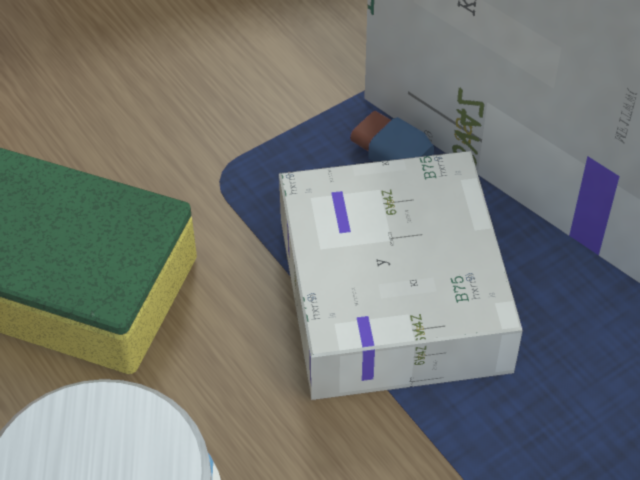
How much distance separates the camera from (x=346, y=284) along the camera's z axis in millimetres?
455

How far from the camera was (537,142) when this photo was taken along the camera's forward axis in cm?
48.1

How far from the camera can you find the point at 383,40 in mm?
510

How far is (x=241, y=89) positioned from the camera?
21.61 inches

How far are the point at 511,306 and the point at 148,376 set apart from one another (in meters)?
0.125

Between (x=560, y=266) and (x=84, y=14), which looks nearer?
(x=560, y=266)

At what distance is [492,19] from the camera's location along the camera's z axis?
458 millimetres

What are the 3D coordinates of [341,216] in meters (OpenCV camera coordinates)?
(0.007, -0.008, 0.473)

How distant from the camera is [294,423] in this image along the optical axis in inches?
17.96

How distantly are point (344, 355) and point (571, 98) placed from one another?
114mm

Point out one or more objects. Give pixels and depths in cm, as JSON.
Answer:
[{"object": "box", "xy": [396, 275], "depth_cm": 45.8}]

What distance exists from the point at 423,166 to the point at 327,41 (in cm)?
10.2

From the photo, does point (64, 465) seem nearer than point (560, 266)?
Yes

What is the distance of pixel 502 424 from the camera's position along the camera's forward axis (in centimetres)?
45.5

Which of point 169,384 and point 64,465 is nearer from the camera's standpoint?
point 64,465

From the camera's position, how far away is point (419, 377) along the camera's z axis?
45.9cm

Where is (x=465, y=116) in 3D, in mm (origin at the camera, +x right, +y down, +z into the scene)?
(53, -45, 503)

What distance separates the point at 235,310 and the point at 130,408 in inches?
5.64
